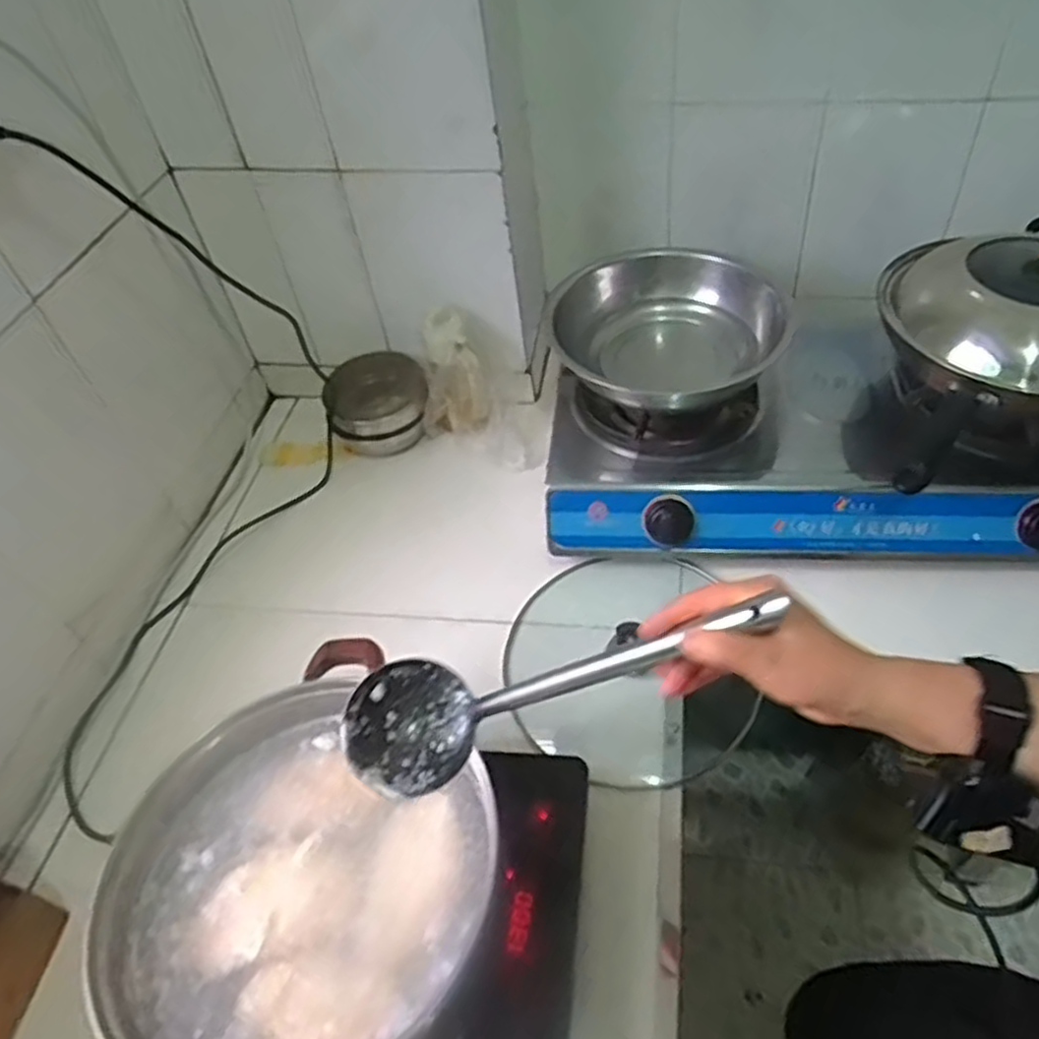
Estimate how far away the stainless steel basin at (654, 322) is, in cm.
96.0
